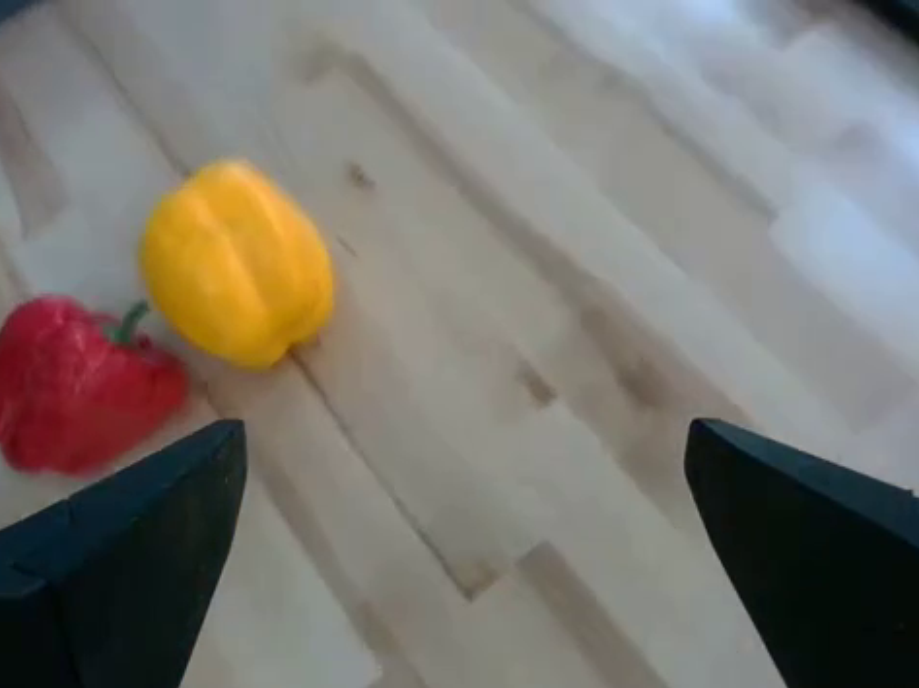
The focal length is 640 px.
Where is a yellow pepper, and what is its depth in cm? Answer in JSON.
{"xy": [234, 249], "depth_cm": 25.0}
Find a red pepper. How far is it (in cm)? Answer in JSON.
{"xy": [82, 387], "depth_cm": 24.7}
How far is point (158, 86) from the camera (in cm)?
36.5
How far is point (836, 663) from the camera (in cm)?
7.5
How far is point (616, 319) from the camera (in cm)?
30.1
